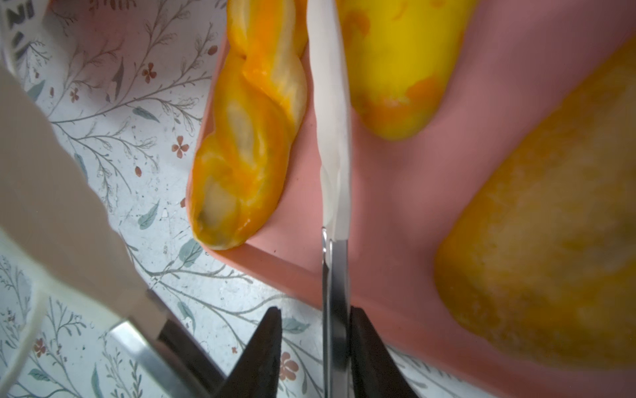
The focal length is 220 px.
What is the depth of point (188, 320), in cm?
14.7
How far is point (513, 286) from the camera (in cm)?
6.5
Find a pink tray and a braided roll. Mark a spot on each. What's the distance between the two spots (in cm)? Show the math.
Pink tray: at (537, 44), depth ≈ 9.4 cm
Braided roll: at (241, 158), depth ≈ 10.4 cm
Difference in the image plane ≈ 13.6 cm
Depth difference = 10.4 − 9.4 = 1.0 cm
Total distance = √(difference in the image plane² + depth difference²) = √(13.6² + 1.0²) = 13.6 cm
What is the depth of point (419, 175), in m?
0.11
